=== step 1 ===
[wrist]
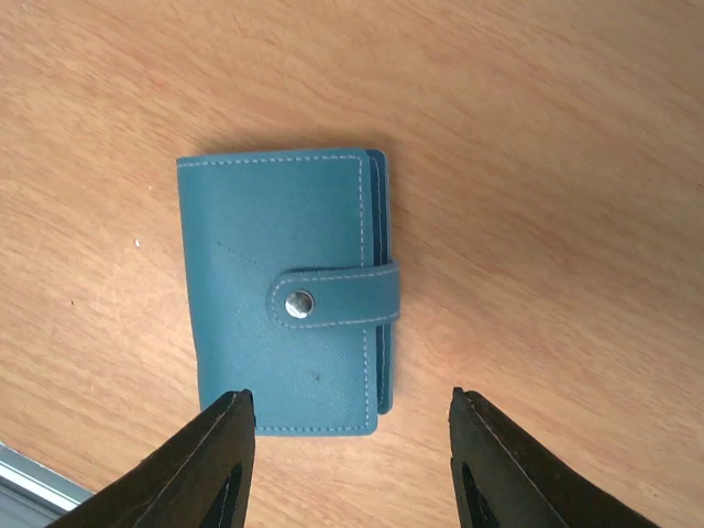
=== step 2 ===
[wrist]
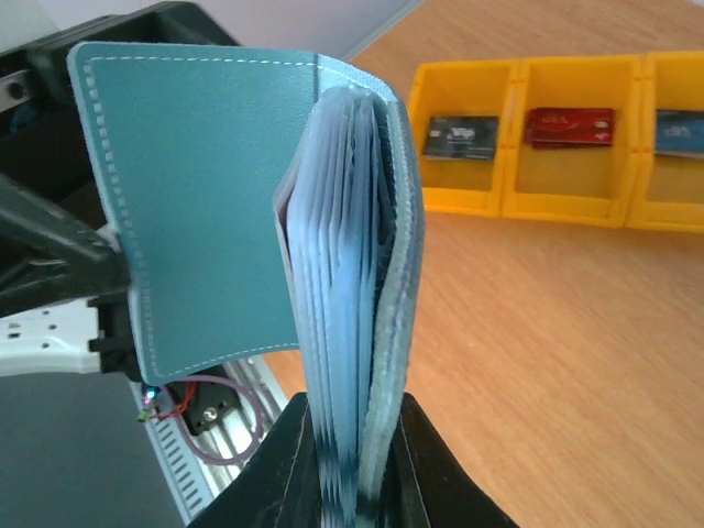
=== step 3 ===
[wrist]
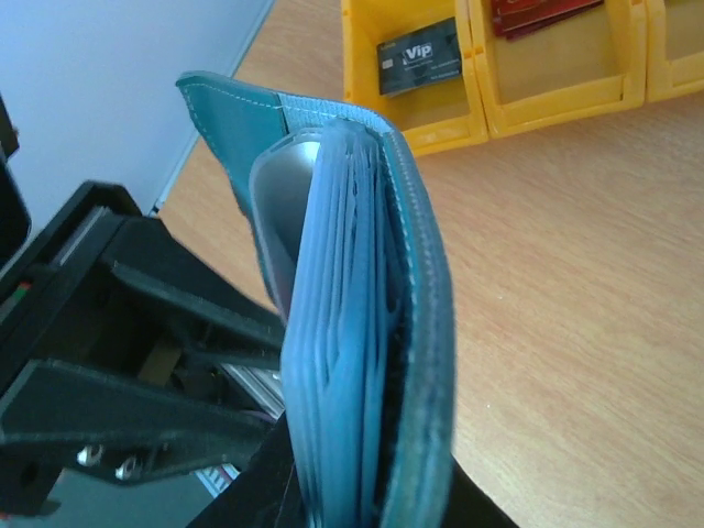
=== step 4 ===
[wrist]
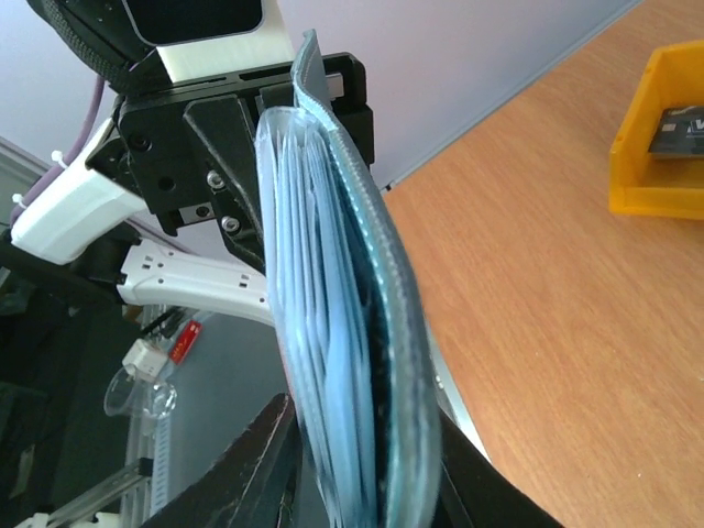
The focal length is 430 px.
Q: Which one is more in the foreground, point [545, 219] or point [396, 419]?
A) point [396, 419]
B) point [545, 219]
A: A) point [396, 419]
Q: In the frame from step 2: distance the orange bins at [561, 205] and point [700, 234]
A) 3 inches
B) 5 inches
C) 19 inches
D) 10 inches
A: B) 5 inches
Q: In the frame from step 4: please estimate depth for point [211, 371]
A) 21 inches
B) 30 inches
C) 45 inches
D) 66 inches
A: B) 30 inches
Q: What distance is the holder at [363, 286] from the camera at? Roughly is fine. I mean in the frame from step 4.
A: 3 inches
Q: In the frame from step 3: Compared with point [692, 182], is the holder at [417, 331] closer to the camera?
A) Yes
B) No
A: A) Yes
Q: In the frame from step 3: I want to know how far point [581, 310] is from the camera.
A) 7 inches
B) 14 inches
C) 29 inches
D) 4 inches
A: B) 14 inches
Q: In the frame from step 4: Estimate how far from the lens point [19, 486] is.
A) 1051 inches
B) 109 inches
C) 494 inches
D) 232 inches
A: B) 109 inches
